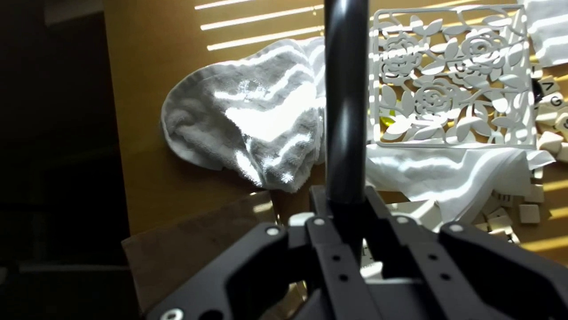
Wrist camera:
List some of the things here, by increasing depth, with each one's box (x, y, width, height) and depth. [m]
white cloth: [366, 144, 189, 78]; 0.318 m
white cloth: [161, 37, 164, 155]; 0.328 m
white floral lattice basket: [369, 5, 167, 143]; 0.338 m

